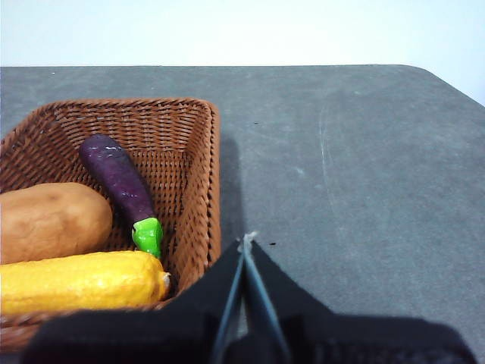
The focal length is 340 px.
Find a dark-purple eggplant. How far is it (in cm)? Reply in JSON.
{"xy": [122, 186], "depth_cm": 28.1}
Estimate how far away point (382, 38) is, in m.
0.676
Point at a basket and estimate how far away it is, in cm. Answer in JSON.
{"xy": [202, 183], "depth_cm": 25.5}
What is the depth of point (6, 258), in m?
0.214
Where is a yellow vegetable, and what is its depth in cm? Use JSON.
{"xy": [75, 282], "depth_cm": 19.7}
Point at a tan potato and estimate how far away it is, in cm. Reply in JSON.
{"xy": [48, 221], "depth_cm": 22.0}
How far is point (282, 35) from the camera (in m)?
0.666
